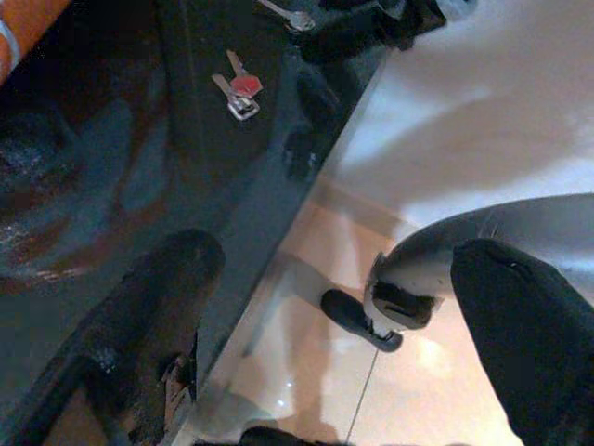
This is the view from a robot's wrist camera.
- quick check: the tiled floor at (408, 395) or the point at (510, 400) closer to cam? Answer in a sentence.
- Comparing the tiled floor at (408, 395) and the point at (510, 400), the smaller distance from the camera belongs to the point at (510, 400).
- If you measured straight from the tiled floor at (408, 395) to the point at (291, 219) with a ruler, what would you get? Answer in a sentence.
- The real-world distance between the tiled floor at (408, 395) and the point at (291, 219) is approximately 26.4 in.
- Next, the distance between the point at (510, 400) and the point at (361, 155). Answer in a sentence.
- The vector from the point at (510, 400) to the point at (361, 155) has a length of 26.5 in.
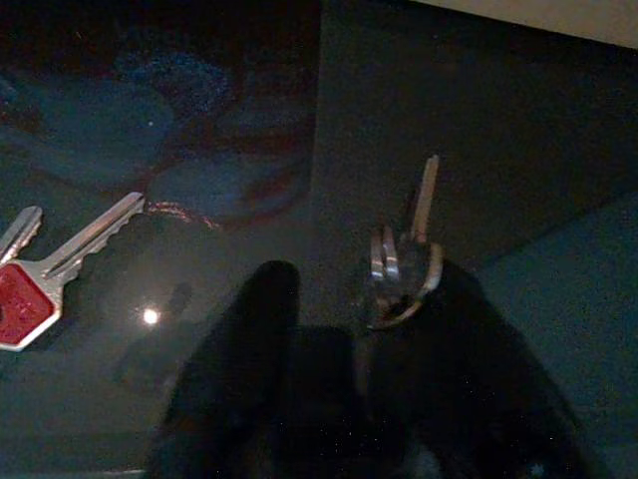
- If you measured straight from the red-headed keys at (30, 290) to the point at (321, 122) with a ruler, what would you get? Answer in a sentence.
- The real-world distance between the red-headed keys at (30, 290) and the point at (321, 122) is approximately 3.7 in.
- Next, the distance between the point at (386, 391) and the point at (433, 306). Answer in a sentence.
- The vector from the point at (386, 391) to the point at (433, 306) has a length of 1.0 in.
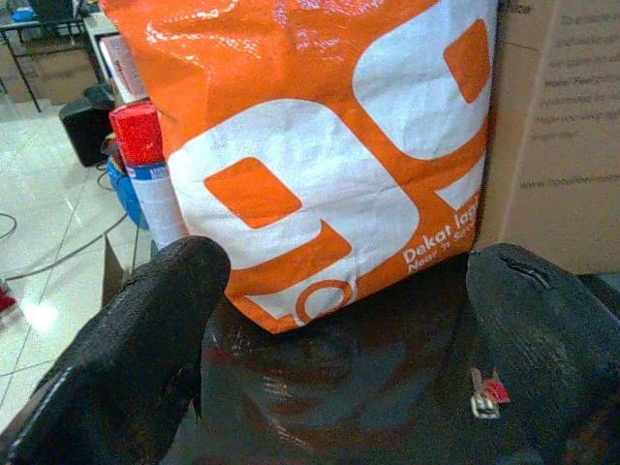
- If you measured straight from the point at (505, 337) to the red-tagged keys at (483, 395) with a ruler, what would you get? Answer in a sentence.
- The real-world distance between the point at (505, 337) and the red-tagged keys at (483, 395) is approximately 11.0 in.
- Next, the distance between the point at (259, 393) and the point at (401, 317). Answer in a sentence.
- The vector from the point at (259, 393) to the point at (401, 317) has a length of 6.2 in.
